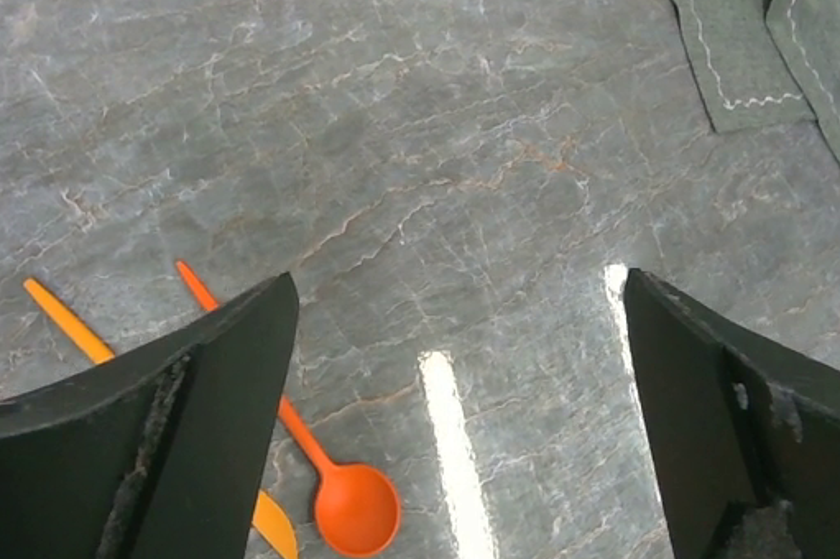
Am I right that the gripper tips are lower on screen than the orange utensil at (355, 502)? no
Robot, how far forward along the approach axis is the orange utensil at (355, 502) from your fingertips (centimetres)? 1.3
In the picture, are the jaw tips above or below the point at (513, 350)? above
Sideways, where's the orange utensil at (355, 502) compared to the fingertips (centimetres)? left by 5.5
